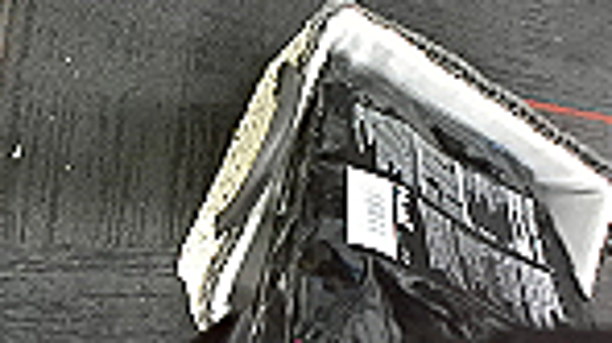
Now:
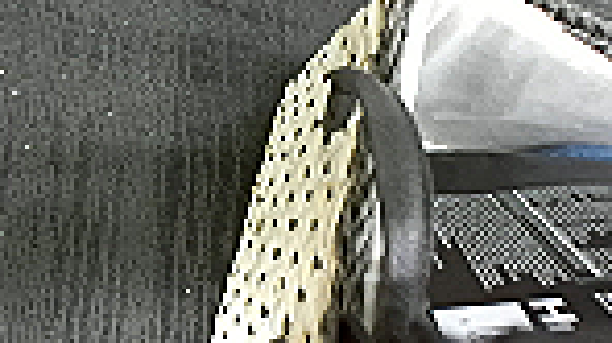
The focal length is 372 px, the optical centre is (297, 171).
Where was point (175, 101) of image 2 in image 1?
[183, 84]
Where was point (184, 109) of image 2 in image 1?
[188, 90]
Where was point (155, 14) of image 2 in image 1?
[171, 20]
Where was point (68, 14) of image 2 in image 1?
[111, 19]
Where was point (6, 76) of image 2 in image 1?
[71, 63]
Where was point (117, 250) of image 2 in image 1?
[141, 184]
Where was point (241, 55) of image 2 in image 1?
[231, 53]
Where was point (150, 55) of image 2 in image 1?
[167, 51]
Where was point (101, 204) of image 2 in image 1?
[131, 153]
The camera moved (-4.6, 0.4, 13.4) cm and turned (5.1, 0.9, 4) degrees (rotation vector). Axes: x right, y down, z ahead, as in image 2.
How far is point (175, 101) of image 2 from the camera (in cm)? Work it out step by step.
Same point in image 1: (183, 84)
Lens distortion: small
Without the rotation = (183, 84) rotated by (-5.1, -0.9, -4) degrees = (174, 126)
Parallax in y = 126 - 101 = 25 px
Pixels from centre = 126 - 171 = -45 px
Depth = (focal length × move down - pixels from centre × move ahead) / parallax = (372 × 0.4 - (-45) × 13.4) / 25 = (148.8 - (-603)) / 25 = 751.8 / 25 = 30.1 cm
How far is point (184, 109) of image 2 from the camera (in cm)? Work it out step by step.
Same point in image 1: (188, 90)
Lens distortion: small
Without the rotation = (188, 90) rotated by (-5.1, -0.9, -4) degrees = (179, 132)
Parallax in y = 132 - 109 = 23 px
Pixels from centre = 132 - 171 = -39 px
Depth = (focal length × move down - pixels from centre × move ahead) / parallax = (372 × 0.4 - (-39) × 13.4) / 23 = (148.8 - (-522.6)) / 23 = 671.4 / 23 = 29.2 cm
